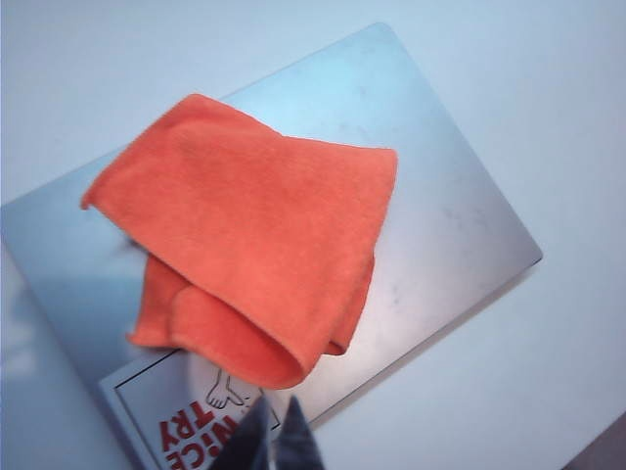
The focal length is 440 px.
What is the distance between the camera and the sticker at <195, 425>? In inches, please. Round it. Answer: about 11 inches
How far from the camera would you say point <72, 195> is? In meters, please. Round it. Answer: about 0.30 meters
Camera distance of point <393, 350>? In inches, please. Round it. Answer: about 12 inches
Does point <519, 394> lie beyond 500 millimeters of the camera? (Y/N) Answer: N
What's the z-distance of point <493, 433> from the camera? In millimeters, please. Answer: about 332 millimeters
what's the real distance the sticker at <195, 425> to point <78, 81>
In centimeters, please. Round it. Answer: about 27 centimeters
